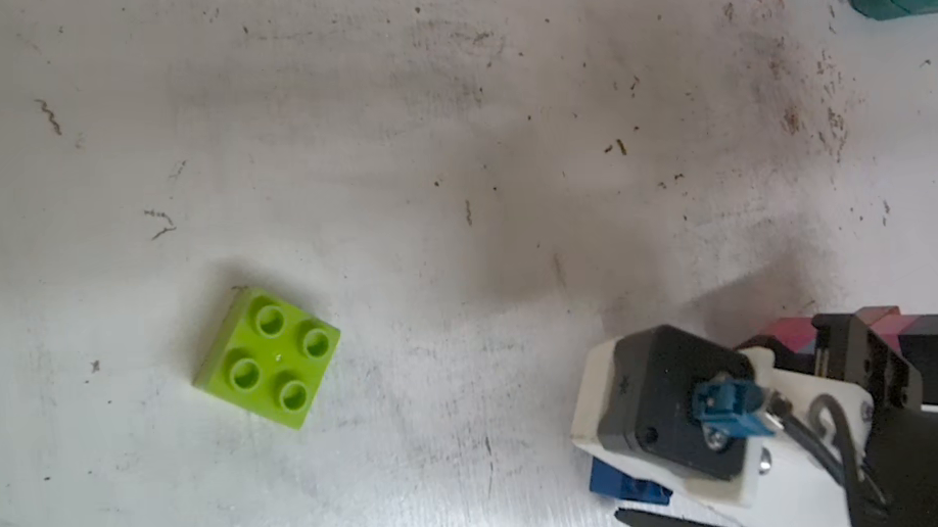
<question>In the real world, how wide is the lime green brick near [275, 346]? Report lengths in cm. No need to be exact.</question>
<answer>approx. 3 centimeters</answer>
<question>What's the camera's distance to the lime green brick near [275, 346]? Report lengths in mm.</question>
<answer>approx. 209 millimeters</answer>
